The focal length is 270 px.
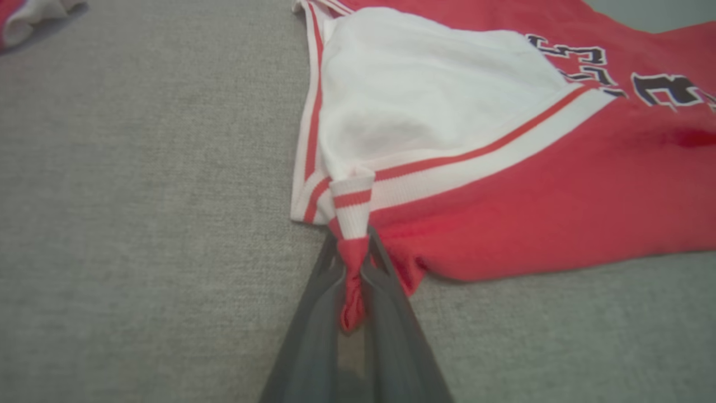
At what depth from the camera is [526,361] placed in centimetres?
8.5

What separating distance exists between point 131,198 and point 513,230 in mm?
136

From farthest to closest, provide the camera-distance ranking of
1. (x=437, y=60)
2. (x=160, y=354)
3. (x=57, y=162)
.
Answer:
(x=437, y=60), (x=57, y=162), (x=160, y=354)

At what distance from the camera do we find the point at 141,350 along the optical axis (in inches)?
2.83

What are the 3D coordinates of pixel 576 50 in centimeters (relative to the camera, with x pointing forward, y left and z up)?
(17.6, -14.8, 11.0)

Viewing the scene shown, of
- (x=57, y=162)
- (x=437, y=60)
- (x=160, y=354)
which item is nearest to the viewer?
(x=160, y=354)

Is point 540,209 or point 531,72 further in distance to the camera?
point 531,72

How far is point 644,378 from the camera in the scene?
0.286ft

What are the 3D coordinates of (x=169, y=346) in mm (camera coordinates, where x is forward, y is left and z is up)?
(73, 51, -36)

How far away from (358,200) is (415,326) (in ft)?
0.124

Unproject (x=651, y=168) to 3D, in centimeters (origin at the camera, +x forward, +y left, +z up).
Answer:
(12.2, -14.0, 2.1)

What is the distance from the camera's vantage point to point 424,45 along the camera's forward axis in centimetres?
13.0

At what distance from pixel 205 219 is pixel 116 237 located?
0.027 m

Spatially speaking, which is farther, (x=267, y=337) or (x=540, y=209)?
(x=540, y=209)

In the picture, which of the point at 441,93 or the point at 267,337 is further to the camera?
the point at 441,93

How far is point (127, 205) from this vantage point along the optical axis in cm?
9.0

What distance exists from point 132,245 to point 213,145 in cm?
4.5

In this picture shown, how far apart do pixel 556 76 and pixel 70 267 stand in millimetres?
214

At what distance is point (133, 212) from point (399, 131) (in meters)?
0.095

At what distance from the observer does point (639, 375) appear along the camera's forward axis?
0.087 meters

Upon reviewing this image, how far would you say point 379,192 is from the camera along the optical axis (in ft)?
0.312

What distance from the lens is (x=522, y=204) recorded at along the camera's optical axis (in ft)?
0.348

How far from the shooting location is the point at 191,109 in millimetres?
113
